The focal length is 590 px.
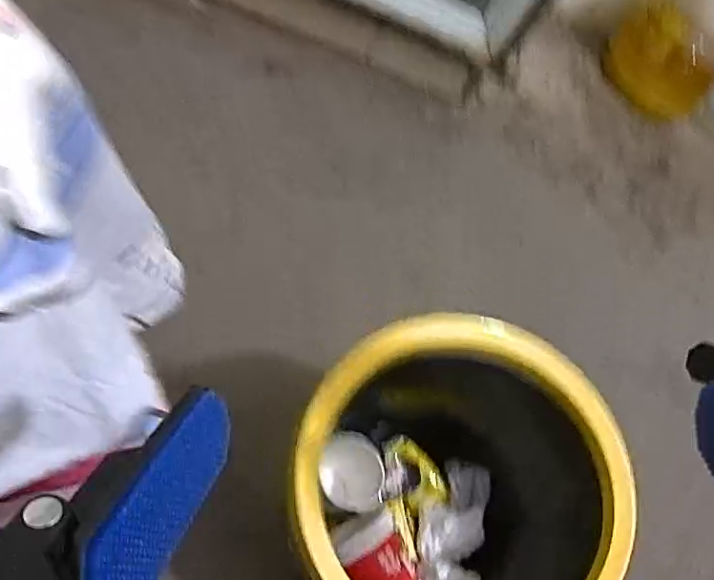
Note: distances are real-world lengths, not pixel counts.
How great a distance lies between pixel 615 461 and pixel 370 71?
792mm

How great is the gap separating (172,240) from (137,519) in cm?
66.7

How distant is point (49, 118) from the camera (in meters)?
0.21

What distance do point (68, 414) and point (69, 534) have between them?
0.20 meters

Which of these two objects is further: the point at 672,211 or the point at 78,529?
the point at 672,211

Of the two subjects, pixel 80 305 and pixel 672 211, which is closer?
pixel 80 305

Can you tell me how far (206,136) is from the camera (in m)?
0.81

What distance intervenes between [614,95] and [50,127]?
1.32 m

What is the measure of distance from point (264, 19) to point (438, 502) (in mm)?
844

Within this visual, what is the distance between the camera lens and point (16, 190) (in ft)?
0.64

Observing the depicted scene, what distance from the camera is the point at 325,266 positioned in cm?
77.0

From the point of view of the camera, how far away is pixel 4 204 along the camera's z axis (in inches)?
7.48

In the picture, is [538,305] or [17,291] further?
[538,305]

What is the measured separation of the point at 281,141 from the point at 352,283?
24.7 centimetres

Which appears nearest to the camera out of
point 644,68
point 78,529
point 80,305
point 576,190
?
point 78,529

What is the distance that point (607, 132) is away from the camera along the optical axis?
1.15m

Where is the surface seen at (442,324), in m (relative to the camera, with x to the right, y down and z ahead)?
(0.065, 0.027, 0.448)

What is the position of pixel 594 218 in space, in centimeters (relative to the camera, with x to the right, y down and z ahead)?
(42.6, -12.5, 99.0)

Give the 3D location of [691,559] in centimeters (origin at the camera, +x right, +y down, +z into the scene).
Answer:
(47.7, 42.6, 71.2)

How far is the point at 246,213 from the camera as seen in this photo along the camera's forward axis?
0.77m

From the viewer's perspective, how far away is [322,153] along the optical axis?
2.831ft

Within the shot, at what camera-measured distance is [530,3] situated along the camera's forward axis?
794mm

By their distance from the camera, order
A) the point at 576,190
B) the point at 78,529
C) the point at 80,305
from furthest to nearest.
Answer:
the point at 576,190 → the point at 80,305 → the point at 78,529
